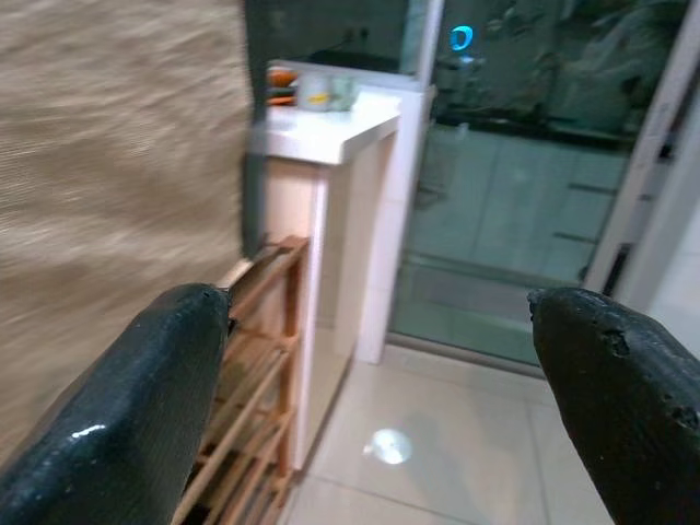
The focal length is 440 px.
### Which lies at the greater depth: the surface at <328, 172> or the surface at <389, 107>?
surface at <389, 107>

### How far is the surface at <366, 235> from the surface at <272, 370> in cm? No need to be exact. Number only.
43

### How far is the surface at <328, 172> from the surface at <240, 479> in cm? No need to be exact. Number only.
54

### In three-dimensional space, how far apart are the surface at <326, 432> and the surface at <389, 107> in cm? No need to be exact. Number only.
81

